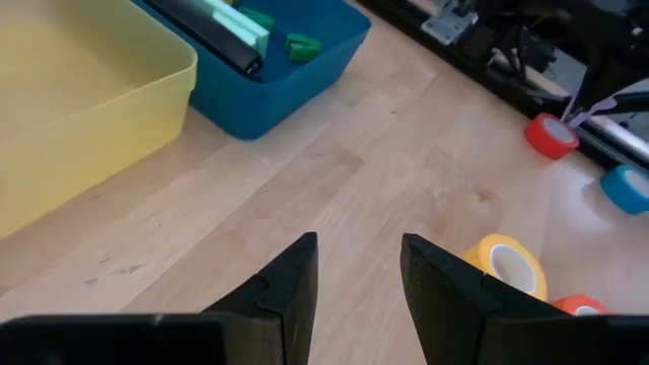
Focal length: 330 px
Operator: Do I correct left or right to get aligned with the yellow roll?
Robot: Right.
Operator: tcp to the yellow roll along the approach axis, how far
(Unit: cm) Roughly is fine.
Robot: 13 centimetres.
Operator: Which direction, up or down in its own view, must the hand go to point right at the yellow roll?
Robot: Down.
